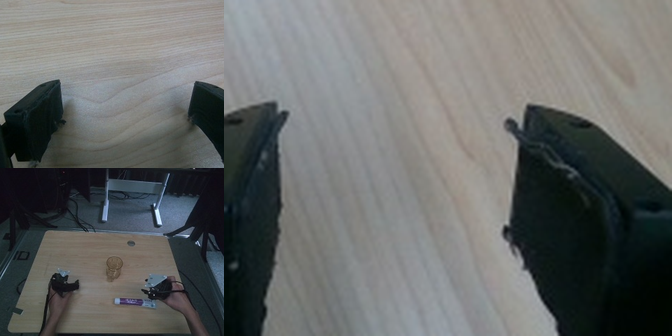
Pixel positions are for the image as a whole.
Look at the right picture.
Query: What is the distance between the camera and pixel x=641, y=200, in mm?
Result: 77mm
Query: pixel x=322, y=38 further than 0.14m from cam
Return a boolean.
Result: true
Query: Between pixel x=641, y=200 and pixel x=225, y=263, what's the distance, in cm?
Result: 4.9cm
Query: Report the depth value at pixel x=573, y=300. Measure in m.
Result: 0.087m
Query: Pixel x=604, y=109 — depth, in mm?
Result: 281mm
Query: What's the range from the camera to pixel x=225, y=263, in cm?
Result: 7.0cm
